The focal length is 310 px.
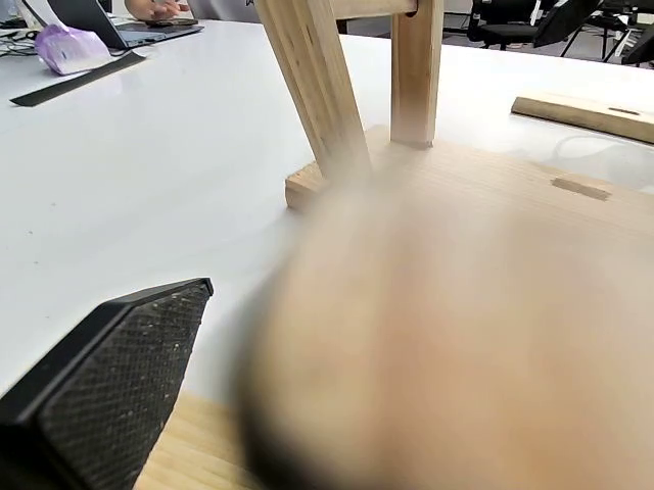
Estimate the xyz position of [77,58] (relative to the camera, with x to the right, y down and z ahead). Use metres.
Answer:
(-0.463, -0.369, 0.547)

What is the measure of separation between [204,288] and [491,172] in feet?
0.836

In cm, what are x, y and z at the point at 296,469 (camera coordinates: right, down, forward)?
(-1.6, 8.3, 12.6)

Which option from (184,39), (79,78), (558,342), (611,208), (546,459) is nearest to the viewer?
(546,459)

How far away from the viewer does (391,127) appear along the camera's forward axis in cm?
29.2

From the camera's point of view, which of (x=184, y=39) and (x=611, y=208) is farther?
(x=184, y=39)

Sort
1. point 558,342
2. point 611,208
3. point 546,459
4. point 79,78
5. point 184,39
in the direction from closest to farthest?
point 546,459 → point 558,342 → point 611,208 → point 79,78 → point 184,39

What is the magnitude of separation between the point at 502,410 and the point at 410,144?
0.785 feet

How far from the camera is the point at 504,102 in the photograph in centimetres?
41.5

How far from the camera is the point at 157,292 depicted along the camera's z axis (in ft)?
0.247

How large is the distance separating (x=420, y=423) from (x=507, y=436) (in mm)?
33

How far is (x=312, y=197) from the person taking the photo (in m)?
0.240

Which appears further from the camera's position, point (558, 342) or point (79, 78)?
point (79, 78)

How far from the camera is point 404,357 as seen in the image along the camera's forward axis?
0.479 feet

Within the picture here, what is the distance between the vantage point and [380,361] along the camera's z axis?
0.146 metres

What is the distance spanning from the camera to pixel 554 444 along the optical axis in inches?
4.79

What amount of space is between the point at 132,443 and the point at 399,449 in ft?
0.322

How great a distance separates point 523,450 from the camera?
11.8cm

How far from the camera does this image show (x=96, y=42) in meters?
0.560

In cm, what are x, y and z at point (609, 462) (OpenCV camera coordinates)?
(11.0, 8.0, 12.2)

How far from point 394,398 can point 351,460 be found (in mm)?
30

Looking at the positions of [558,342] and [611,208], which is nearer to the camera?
[558,342]
